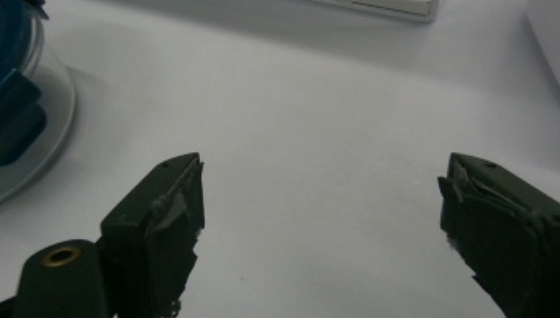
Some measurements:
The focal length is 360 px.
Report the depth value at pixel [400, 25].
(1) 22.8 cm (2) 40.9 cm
(1)
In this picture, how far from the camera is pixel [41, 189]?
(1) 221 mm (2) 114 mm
(1)
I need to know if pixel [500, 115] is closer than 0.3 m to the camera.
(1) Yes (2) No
(1)
